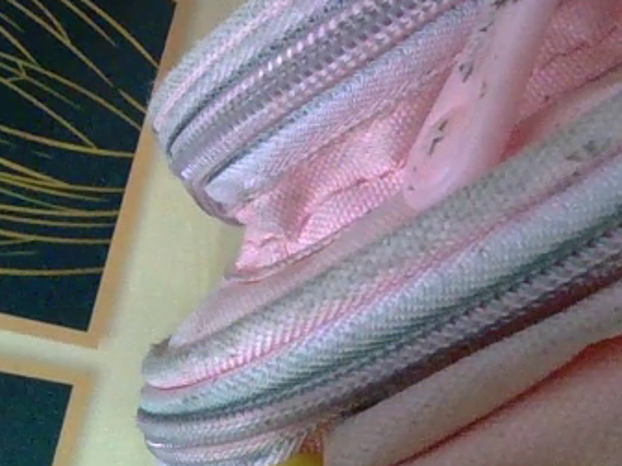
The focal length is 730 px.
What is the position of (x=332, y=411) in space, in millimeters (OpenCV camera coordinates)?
(2, 19, 78)

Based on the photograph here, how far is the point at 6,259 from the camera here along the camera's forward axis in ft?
1.883

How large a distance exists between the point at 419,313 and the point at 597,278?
18 mm

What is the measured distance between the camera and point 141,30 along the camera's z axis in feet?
2.131

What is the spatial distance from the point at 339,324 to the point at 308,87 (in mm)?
43

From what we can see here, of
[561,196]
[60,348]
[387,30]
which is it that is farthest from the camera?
[60,348]

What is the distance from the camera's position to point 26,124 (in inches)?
23.35

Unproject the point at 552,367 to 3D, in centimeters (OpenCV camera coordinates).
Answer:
(2.4, 1.3, 7.3)

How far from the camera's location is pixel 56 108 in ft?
1.988

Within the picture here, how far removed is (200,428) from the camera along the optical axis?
0.278 feet

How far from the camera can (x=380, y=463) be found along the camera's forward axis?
0.073 meters

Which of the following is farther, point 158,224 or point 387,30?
point 158,224

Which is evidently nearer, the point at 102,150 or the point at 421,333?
the point at 421,333

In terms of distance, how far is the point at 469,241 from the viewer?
0.071 metres

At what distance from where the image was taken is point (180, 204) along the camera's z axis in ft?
2.119

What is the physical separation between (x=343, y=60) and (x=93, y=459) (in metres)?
0.557

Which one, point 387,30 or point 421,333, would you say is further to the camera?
point 387,30

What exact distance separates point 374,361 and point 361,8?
2.00 inches

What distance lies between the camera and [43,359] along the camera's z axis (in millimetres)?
578

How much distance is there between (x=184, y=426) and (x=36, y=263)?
538mm

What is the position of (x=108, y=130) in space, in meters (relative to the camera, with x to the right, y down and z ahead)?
(-0.172, -0.087, 0.624)

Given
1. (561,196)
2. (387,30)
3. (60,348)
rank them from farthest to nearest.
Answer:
(60,348)
(387,30)
(561,196)

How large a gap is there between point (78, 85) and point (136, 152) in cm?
7.2
